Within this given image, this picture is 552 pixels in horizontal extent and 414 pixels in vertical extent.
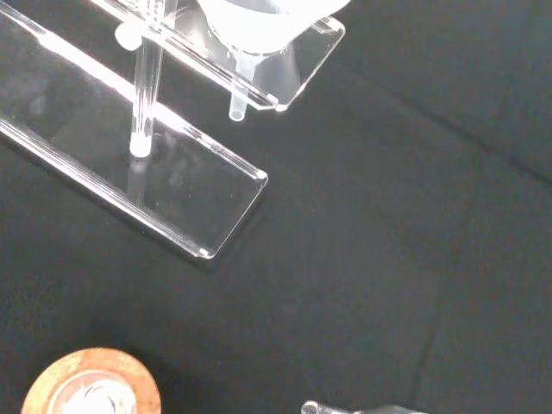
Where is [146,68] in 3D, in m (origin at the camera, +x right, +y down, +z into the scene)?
(-0.084, -0.089, 0.338)

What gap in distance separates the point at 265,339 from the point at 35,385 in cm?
15.6

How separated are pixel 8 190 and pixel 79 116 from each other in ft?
0.272

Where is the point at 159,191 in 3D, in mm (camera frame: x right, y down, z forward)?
(-95, -13, 422)

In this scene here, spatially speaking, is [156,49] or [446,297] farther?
[446,297]

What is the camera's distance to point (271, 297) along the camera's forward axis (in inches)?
16.22

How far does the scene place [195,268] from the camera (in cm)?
40.4

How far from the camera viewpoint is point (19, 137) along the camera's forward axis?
16.05 inches

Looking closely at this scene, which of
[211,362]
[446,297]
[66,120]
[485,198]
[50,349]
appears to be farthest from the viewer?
[485,198]

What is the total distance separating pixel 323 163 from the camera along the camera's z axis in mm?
485

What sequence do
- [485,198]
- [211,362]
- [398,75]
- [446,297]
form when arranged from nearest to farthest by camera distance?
[211,362], [446,297], [485,198], [398,75]

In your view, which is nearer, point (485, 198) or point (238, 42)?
point (238, 42)

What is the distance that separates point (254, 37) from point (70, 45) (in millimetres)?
264

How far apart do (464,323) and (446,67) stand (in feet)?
0.965

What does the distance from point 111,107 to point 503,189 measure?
1.260ft

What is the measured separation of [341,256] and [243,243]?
85mm

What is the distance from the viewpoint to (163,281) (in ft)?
1.287

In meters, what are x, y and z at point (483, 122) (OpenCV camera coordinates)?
(0.221, -0.092, 0.572)

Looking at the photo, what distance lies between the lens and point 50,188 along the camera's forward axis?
39.8 cm

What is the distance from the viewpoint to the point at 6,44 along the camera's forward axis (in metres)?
0.439

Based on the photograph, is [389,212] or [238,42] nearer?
[238,42]

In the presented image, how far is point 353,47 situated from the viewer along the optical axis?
565mm

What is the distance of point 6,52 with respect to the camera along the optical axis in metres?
0.436
